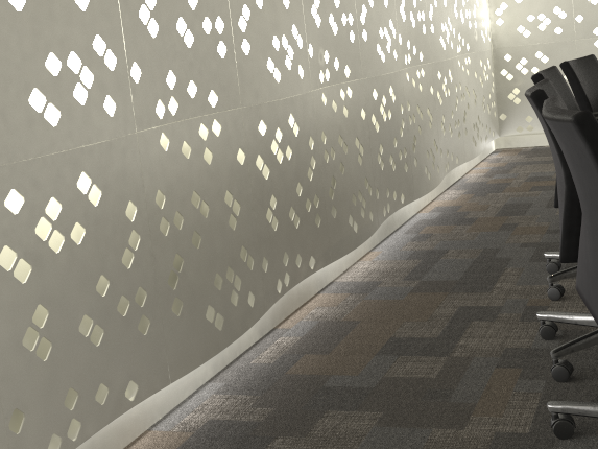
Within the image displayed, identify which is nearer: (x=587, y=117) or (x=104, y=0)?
(x=587, y=117)

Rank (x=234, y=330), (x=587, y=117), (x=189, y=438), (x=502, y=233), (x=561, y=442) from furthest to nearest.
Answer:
(x=502, y=233) > (x=234, y=330) > (x=189, y=438) > (x=561, y=442) > (x=587, y=117)

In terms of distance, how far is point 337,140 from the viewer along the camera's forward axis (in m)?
3.62

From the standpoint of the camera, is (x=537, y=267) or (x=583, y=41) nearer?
(x=537, y=267)

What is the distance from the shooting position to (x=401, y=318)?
3071 millimetres

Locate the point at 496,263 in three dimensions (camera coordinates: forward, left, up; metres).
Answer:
(3.62, -0.77, -0.15)

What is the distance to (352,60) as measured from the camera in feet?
12.5

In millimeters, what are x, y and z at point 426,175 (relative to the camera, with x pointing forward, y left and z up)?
(4733, -656, 250)

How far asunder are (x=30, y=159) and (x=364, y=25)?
7.58ft

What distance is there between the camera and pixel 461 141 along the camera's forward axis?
558 cm

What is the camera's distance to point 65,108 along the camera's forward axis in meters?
2.02

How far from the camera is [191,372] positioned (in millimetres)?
2645

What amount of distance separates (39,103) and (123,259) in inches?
18.8

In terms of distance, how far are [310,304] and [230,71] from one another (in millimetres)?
985

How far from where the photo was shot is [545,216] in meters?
4.35

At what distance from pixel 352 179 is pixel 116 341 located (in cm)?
170

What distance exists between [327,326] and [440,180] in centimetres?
213

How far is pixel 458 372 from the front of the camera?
8.34 ft

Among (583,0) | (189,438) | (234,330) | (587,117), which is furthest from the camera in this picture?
(583,0)

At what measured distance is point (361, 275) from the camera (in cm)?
370

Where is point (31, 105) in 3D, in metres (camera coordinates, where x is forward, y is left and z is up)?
(1.92, 0.55, 0.25)

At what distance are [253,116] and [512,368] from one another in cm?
109

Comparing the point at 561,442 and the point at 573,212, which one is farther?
the point at 573,212
